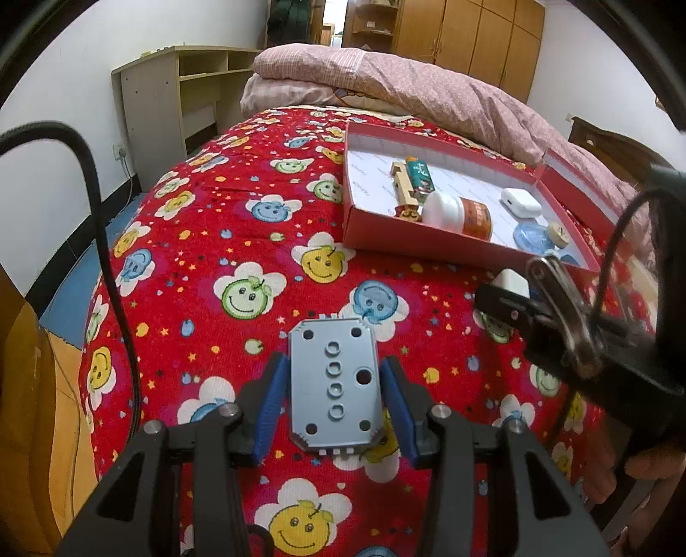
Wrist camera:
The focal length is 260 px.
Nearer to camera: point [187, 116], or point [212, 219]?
point [212, 219]
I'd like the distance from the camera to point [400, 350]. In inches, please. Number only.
5.4
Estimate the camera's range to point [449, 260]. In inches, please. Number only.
6.8
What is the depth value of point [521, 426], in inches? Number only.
2.4
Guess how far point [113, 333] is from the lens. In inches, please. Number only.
4.6
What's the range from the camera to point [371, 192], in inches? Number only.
8.4
